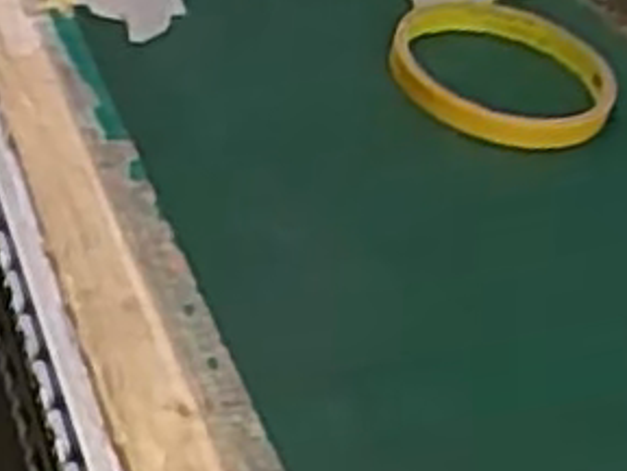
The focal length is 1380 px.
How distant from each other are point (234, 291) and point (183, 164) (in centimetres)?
6.0

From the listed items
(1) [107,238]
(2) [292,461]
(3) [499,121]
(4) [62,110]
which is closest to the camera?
(2) [292,461]

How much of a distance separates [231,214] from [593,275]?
11.5 cm

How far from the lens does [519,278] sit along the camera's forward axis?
0.44 m

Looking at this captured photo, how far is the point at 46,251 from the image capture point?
404 mm

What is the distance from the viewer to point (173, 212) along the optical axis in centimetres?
43.0

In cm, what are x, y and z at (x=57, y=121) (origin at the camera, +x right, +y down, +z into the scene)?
(-8.5, -3.8, 45.2)

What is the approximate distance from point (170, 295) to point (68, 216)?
46 millimetres

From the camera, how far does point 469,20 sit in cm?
55.6

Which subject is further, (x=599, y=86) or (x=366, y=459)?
(x=599, y=86)

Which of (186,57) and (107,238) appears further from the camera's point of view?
(186,57)

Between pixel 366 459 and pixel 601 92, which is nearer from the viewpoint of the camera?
pixel 366 459

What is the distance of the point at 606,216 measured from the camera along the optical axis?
0.47m

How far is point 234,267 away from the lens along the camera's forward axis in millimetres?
415

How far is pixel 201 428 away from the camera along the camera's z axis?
35.7 cm

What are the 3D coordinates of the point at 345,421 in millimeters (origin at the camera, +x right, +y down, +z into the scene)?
(8, 50, 373)

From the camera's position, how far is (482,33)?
1.826ft

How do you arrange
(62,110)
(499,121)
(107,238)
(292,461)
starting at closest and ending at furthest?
(292,461) → (107,238) → (62,110) → (499,121)

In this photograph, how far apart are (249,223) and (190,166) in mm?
33

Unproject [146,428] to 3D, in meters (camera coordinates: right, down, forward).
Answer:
(-0.043, 0.050, 0.353)

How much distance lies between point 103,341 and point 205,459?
48 millimetres

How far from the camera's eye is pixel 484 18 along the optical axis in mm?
561
